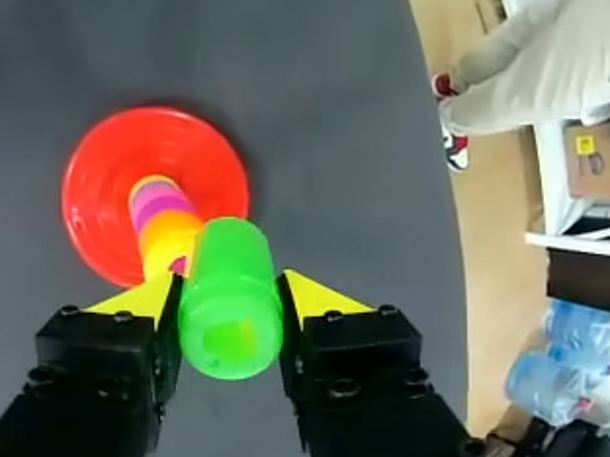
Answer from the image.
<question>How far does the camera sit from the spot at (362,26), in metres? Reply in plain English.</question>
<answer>The range from the camera to the spot at (362,26) is 0.418 metres.</answer>
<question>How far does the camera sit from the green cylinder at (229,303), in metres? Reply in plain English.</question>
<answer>The range from the camera to the green cylinder at (229,303) is 0.081 metres.</answer>
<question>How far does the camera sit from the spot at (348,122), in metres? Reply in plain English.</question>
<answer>The range from the camera to the spot at (348,122) is 0.428 metres.</answer>
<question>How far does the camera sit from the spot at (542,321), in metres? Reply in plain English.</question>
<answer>The range from the camera to the spot at (542,321) is 1.782 metres.</answer>
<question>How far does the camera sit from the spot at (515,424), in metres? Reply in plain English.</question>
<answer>The range from the camera to the spot at (515,424) is 1.894 metres.</answer>
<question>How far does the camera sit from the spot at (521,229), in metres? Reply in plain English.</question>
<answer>The range from the camera to the spot at (521,229) is 1.594 metres.</answer>
